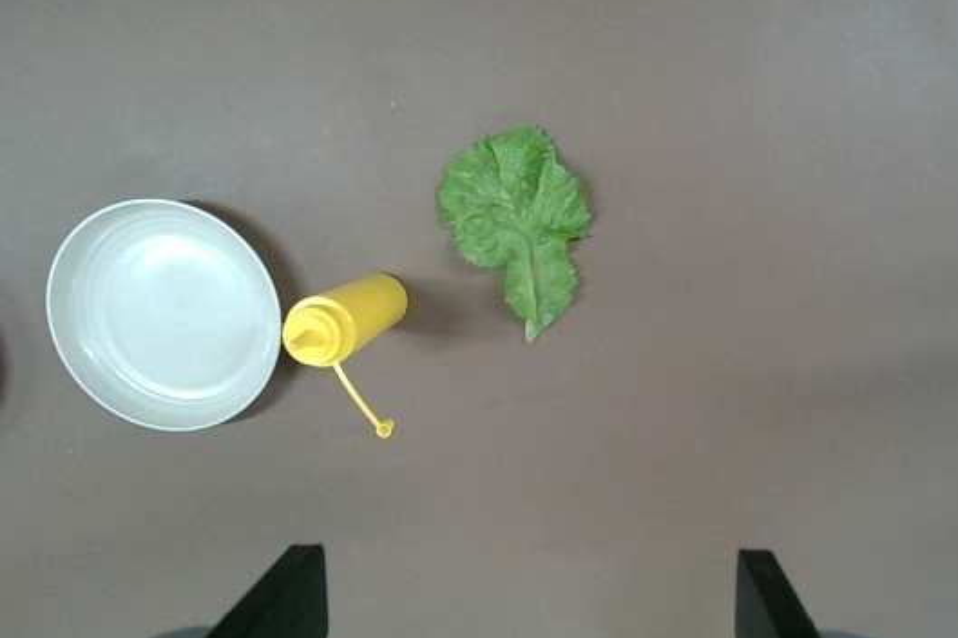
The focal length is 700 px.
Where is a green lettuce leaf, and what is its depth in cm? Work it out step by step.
Position in the image: (513, 207)
Edges: (471, 146), (573, 292)
Size in the image = sqrt((573 - 471)^2 + (292 - 146)^2) = 178 px
Actual size ≈ 14.6 cm
Depth = focal length * actual size / size in the image = 700 * 14.6 / 178 = 57.4 cm
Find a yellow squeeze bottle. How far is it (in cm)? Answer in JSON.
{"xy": [335, 321], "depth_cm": 46.6}
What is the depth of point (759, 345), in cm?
59.5
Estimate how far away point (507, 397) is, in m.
0.619
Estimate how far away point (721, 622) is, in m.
0.647
